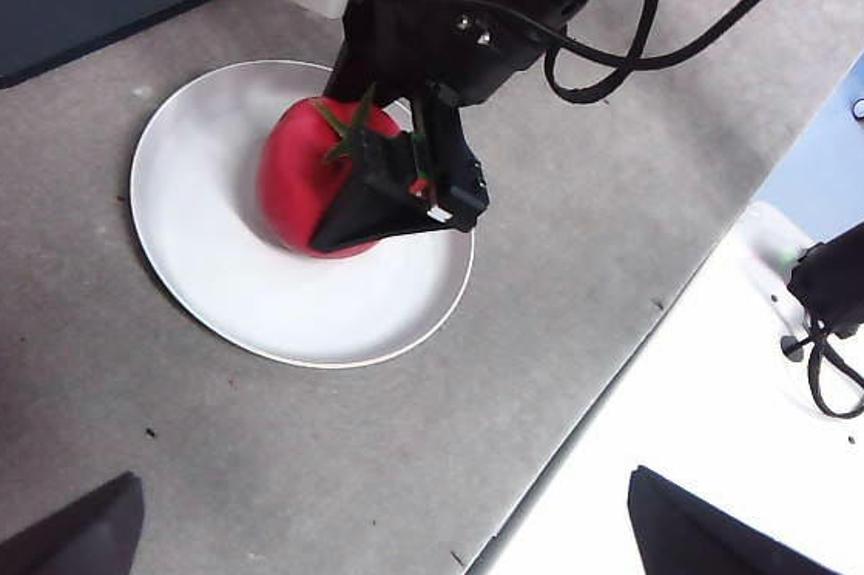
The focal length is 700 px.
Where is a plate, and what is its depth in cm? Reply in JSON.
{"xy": [300, 310], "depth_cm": 36.5}
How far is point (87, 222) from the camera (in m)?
0.35
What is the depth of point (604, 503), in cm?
38.7
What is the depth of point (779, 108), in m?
0.59
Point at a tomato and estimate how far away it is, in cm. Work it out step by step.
Location: (300, 184)
Edges: (301, 101), (321, 257)
Apparent span = sqrt((321 - 301)^2 + (257 - 101)^2) = 157 px
True span: about 7.6 cm
Distance from the camera = focal length * true span / apparent span = 700 * 7.6 / 157 = 33.9 cm
